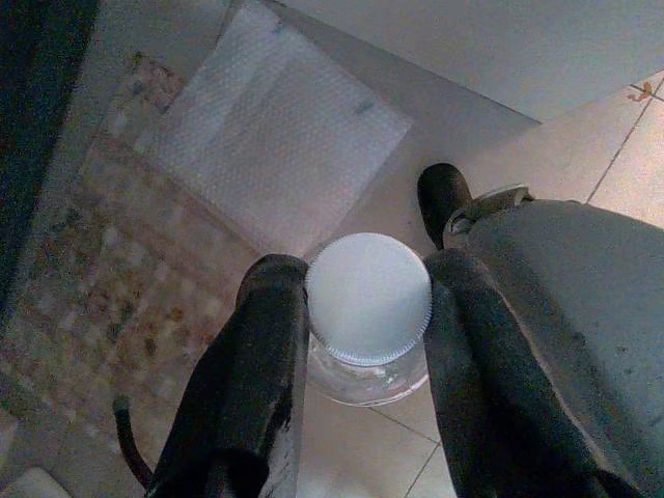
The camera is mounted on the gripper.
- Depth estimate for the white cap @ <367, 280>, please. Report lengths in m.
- Roughly 0.09 m.
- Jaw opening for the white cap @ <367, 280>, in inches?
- roughly 1 in
